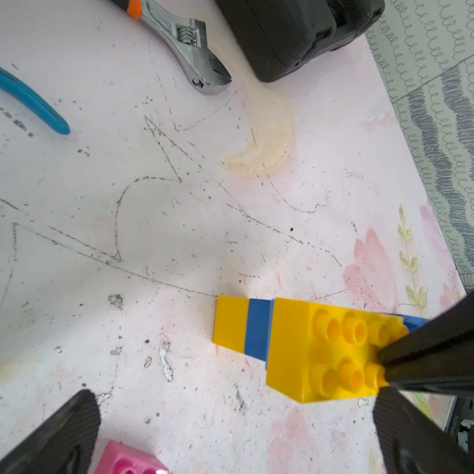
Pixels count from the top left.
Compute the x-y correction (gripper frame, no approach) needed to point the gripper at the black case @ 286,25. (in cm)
4.3 cm right, then 13.1 cm up
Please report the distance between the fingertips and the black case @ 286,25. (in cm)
27.2 cm
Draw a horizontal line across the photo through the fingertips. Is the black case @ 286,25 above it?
yes
